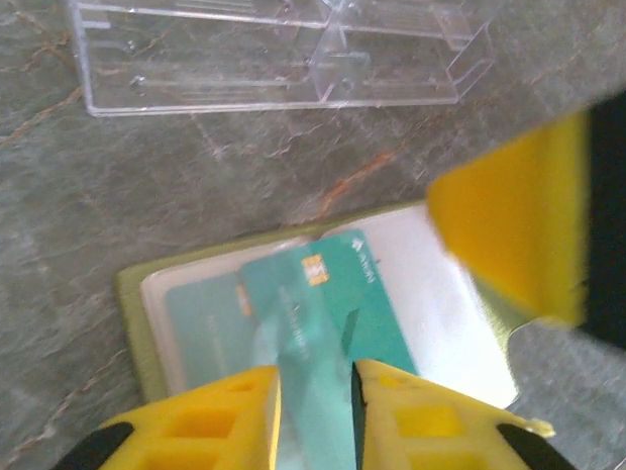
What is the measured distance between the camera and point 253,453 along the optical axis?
62mm

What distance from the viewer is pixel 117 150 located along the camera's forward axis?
0.143 metres

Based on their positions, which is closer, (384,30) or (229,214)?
(229,214)

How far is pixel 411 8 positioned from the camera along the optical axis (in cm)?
20.5

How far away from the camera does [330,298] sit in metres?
0.152

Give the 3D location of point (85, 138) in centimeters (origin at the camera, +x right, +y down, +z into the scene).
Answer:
(-8.1, -3.4, 13.9)

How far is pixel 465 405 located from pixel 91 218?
12.5 centimetres

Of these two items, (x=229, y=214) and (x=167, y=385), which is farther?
(x=229, y=214)

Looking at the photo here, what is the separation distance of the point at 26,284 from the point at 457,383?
165 mm

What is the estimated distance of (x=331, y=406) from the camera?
0.462 ft

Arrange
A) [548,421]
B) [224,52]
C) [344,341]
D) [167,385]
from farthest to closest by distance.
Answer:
1. [548,421]
2. [224,52]
3. [344,341]
4. [167,385]

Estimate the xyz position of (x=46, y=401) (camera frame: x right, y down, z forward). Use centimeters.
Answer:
(-7.8, 4.9, 11.4)

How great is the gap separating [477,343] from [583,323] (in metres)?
0.129

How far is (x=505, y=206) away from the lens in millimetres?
70

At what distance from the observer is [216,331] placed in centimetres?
13.3

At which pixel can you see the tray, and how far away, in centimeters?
(245,88), 17.4 centimeters

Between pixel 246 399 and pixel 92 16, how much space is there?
13.4 centimetres

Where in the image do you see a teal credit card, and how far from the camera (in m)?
(321, 310), 0.149 m

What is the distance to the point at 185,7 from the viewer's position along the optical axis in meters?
0.143
